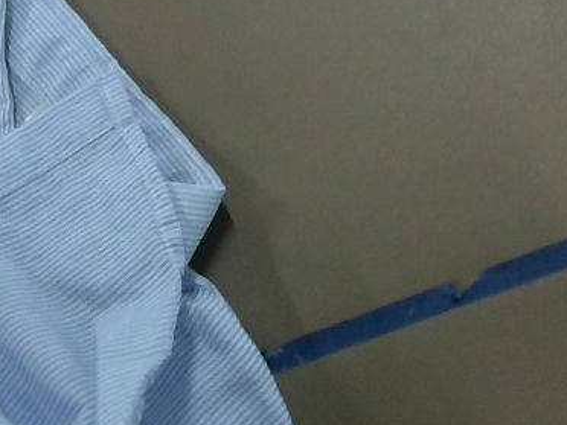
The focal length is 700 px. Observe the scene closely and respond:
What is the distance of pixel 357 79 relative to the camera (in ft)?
0.919

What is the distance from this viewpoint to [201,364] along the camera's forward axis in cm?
26.4

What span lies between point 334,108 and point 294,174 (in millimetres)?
30

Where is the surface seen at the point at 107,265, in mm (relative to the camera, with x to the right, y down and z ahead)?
(-71, 22, 284)

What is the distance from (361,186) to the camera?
0.271 meters

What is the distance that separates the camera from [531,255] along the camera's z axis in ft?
0.822

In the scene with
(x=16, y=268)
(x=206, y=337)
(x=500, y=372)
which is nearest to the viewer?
(x=500, y=372)

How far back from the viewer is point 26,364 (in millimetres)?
275

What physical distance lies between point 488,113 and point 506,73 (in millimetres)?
17

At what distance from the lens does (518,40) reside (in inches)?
10.46

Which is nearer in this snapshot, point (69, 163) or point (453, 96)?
point (453, 96)

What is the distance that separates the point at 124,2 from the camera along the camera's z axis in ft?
1.034

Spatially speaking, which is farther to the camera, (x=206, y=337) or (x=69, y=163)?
(x=69, y=163)

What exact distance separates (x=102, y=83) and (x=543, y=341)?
20.3 cm

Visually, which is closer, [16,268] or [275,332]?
[275,332]

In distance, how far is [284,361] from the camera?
0.264 metres

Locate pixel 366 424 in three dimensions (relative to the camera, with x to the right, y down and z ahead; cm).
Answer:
(3.0, 7.6, 25.2)

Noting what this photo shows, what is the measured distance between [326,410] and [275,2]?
0.166 meters

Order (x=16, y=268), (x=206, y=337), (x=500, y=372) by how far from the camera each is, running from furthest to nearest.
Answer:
(x=16, y=268) > (x=206, y=337) > (x=500, y=372)

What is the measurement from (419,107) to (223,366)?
0.123 metres

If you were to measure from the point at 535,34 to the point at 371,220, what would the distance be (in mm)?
93

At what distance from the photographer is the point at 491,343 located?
24.8 centimetres

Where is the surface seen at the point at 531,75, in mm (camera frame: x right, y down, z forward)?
(92, -51, 262)
